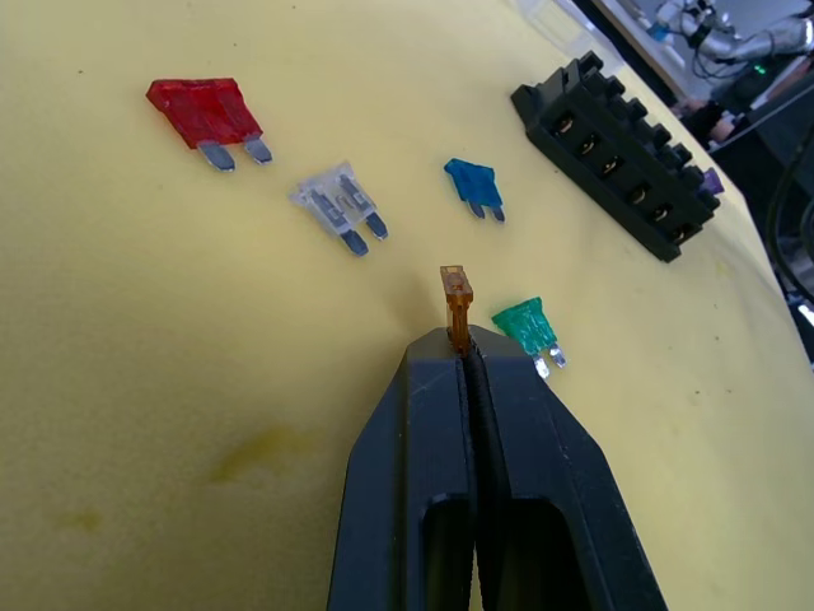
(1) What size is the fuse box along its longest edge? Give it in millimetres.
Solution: 103
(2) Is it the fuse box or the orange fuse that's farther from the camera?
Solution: fuse box
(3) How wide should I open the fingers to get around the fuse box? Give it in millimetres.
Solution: 40
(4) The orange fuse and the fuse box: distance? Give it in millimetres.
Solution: 161
